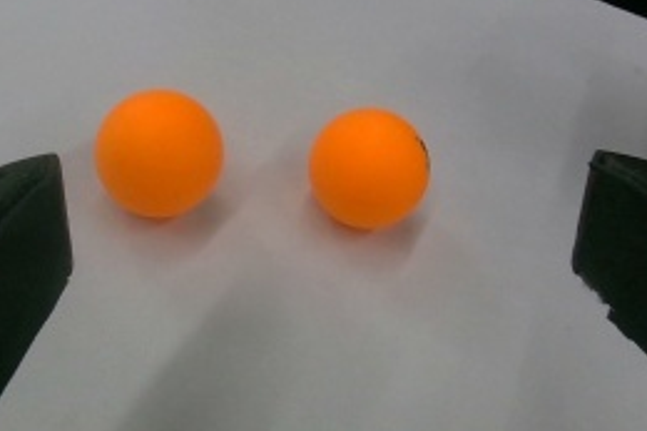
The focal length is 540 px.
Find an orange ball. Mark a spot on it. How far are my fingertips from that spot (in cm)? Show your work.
Where the fingertips would meet: pixel (315, 170), depth ≈ 11.2 cm
Orange ball: pixel (158, 145), depth ≈ 15.5 cm
Ahead = object depth − fingertip depth = 15.5 − 11.2 = 4.3 cm
Right of the fingertips ≈ -4.1 cm
Down from the fingertips ≈ -0.5 cm
Distance = √(ahead² + right² + down²) = √(4.3² + (-4.1)² + (-0.5)²) = 6.0 cm
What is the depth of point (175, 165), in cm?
15.6
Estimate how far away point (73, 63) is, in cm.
23.0
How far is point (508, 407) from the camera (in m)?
0.150
